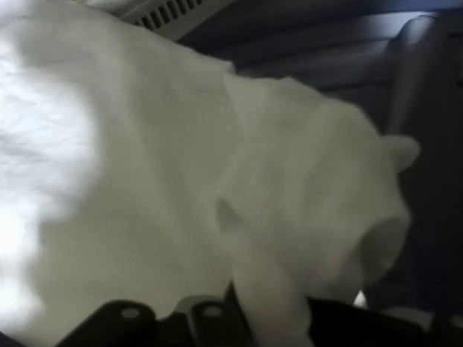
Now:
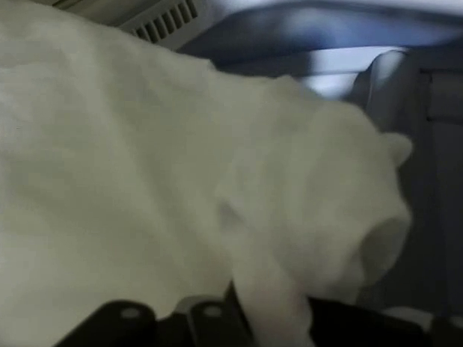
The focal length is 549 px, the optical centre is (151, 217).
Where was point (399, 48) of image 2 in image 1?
[429, 13]
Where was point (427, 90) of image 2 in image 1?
[458, 55]
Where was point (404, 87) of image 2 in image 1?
[433, 52]
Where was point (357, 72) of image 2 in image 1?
[388, 39]
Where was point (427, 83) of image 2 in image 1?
[457, 47]
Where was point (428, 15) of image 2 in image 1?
out of view
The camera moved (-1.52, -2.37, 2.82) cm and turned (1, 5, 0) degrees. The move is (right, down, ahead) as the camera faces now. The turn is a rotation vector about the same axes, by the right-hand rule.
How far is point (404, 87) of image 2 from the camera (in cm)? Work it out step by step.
In image 1: (433, 52)
Lens distortion: small
Without the rotation = (433, 52) rotated by (-1, -5, 0) degrees = (374, 69)
Shift in x = 374 - 404 = -30 px
Pixels from centre = 374 - 151 = 223 px
Depth = (focal length * move right - pixels from centre * move ahead) / shift = (549 * (-1.52) - 223 * 2.82) / (-30) = (-834.48 - 628.86) / (-30) = -1463.34 / (-30) = 48.8 cm
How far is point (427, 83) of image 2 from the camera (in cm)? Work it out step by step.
In image 1: (457, 47)
Lens distortion: small
Without the rotation = (457, 47) rotated by (-1, -5, 0) degrees = (396, 64)
Shift in x = 396 - 427 = -31 px
Pixels from centre = 396 - 151 = 245 px
Depth = (focal length * move right - pixels from centre * move ahead) / shift = (549 * (-1.52) - 245 * 2.82) / (-31) = (-834.48 - 690.9) / (-31) = -1525.38 / (-31) = 49.2 cm
